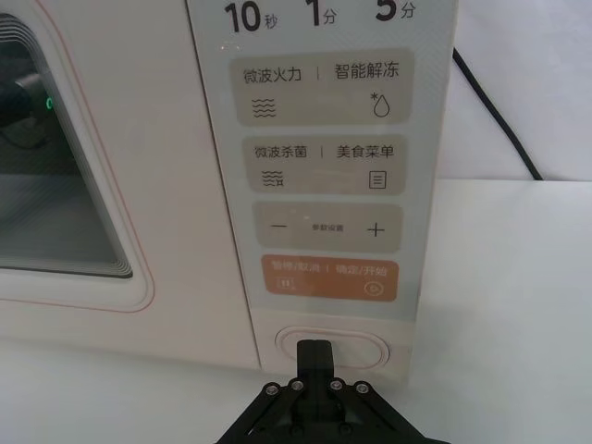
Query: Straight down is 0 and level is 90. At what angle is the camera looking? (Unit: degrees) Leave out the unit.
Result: 57
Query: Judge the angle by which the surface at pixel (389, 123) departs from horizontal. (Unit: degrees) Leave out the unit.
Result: 90
